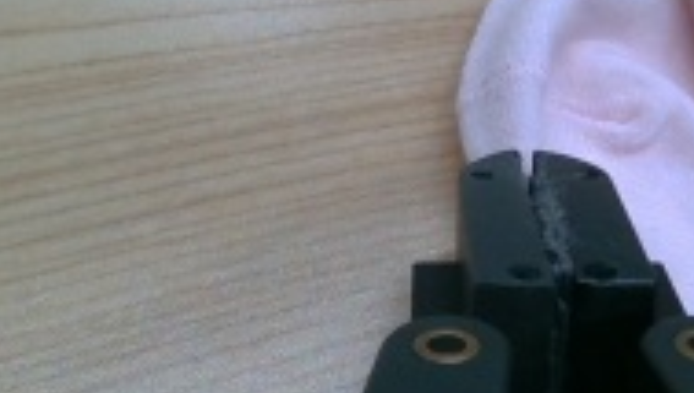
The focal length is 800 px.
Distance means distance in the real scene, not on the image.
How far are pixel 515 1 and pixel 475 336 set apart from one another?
0.250 ft

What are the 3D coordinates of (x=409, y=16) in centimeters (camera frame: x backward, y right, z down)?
(-13.5, 1.1, -3.0)

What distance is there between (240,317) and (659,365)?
60mm

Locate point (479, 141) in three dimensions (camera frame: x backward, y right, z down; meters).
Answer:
(-0.112, 0.019, -0.008)

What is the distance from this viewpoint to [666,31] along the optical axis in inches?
4.70

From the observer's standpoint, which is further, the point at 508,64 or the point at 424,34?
the point at 424,34

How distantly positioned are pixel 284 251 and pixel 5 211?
3.7 centimetres

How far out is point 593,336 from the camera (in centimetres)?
6.9

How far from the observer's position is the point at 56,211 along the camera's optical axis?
112mm

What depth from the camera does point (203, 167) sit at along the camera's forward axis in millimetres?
117

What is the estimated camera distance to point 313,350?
0.341 feet

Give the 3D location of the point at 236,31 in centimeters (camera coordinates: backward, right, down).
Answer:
(-13.0, -1.7, -2.6)

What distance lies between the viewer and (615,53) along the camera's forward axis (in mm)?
118

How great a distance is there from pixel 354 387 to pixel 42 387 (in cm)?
3.7

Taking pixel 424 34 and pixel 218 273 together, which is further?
pixel 424 34

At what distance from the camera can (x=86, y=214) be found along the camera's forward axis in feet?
0.367

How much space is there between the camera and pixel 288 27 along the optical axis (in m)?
0.131

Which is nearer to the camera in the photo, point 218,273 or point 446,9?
point 218,273

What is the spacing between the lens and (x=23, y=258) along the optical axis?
0.108m

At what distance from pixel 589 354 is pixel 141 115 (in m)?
0.077
